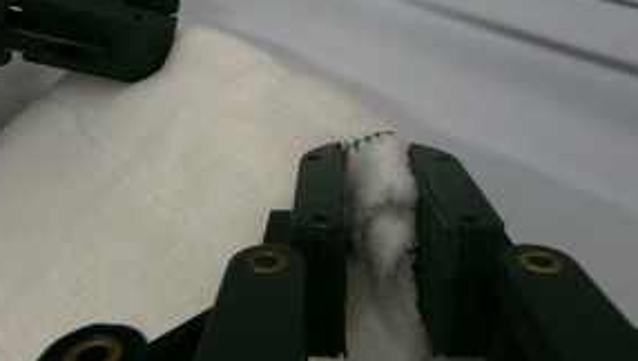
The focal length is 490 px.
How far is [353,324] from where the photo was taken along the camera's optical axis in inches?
3.26

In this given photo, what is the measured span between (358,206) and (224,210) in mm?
29

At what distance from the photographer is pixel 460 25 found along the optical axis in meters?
0.14

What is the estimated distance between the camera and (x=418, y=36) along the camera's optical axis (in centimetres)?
13.9

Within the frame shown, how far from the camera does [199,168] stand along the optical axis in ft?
0.35

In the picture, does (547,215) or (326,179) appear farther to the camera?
(547,215)

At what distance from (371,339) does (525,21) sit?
0.10 meters

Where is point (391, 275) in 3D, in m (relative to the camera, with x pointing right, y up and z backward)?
(0.013, -0.016, -0.084)

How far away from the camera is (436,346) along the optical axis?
7.8 cm

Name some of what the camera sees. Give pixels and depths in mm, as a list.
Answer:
- cloth (380, 210): 86 mm

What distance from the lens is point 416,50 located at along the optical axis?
0.449 feet

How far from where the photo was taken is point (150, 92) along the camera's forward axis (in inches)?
5.33

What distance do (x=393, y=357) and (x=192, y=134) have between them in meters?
0.07

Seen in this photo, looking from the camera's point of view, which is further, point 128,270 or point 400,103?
point 400,103

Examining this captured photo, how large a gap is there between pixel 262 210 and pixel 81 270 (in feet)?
0.14

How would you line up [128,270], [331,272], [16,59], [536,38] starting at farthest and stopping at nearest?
[16,59]
[536,38]
[128,270]
[331,272]

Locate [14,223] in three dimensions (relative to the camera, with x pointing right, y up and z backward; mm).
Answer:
(-75, -11, -121)

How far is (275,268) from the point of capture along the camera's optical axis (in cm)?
6.5
